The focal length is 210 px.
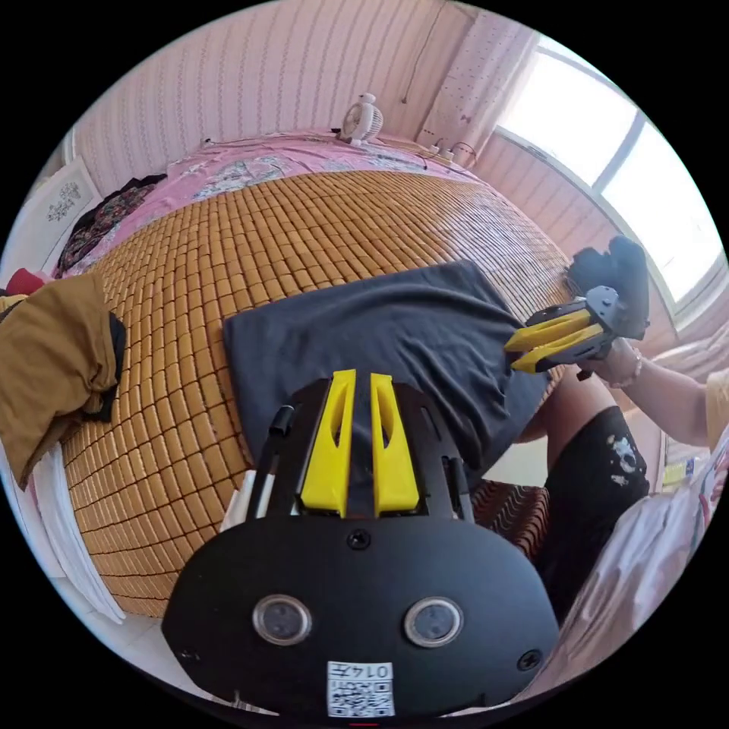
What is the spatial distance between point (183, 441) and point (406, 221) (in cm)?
58.2

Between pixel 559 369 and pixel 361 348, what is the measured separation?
0.412 m

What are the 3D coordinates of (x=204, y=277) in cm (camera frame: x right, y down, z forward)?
(-26.8, -15.3, 27.1)

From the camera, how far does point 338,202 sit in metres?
0.418

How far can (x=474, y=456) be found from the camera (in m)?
0.233

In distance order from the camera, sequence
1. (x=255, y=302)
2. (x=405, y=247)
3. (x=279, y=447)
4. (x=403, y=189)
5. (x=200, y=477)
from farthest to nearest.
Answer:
(x=403, y=189) → (x=405, y=247) → (x=255, y=302) → (x=200, y=477) → (x=279, y=447)

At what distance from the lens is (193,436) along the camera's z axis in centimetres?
18.7

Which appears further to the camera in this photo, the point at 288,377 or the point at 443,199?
the point at 443,199

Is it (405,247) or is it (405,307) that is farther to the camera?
(405,247)

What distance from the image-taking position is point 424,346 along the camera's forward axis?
0.917 feet

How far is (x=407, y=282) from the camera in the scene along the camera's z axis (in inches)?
12.84

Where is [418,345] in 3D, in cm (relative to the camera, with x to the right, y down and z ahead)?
(6.7, -3.3, 27.8)

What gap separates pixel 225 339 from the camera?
0.767ft

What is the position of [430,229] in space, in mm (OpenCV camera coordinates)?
(151, -334, 430)

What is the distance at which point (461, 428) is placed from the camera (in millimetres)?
241

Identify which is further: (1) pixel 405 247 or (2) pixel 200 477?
(1) pixel 405 247

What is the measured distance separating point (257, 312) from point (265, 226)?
24.0 centimetres

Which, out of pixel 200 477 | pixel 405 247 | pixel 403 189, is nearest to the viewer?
pixel 200 477

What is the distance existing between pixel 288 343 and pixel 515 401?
329 millimetres

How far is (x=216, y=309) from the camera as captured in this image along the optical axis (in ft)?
0.832

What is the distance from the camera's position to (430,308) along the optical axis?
31.2 cm

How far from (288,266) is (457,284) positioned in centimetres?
29.4

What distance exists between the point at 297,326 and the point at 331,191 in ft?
1.491
